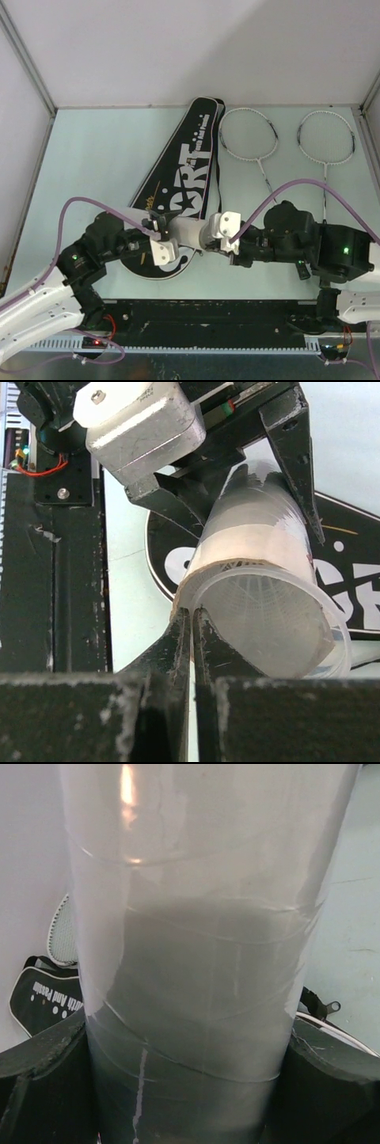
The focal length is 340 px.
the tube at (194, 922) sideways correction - right 3 mm
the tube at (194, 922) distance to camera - 58 mm
